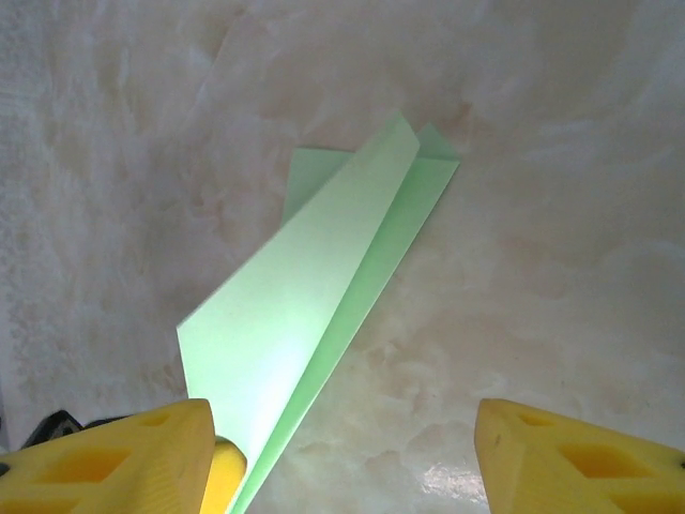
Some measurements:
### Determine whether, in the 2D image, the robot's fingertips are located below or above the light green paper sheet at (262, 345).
The robot's fingertips appear below the light green paper sheet at (262, 345) in the 2D image.

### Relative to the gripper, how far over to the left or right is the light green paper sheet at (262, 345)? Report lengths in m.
0.028 m to the left.

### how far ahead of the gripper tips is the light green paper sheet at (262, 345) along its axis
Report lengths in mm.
I'd say 51 mm.

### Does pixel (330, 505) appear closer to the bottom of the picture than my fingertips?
Yes.

